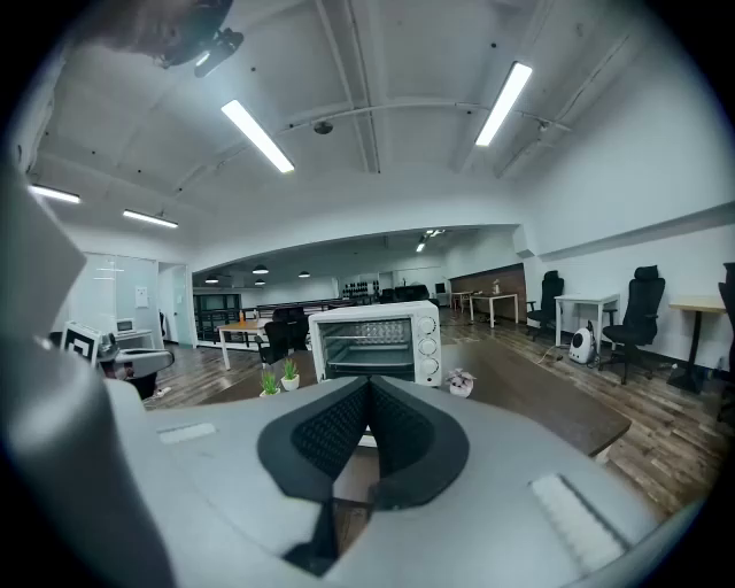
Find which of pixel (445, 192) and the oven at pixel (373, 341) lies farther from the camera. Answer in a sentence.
Pixel (445, 192) is further away.
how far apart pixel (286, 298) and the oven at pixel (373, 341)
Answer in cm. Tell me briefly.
Roughly 461 cm.
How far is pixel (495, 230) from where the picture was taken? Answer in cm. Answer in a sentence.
I'd estimate 335 cm.
